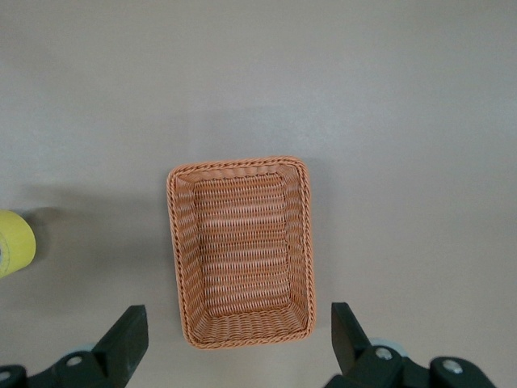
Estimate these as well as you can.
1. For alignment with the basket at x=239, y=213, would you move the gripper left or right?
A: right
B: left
B
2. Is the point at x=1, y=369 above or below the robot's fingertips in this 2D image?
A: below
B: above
A
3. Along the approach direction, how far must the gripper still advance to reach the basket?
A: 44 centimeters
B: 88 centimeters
A
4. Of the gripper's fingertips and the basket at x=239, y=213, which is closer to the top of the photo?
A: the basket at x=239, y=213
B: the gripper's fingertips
A
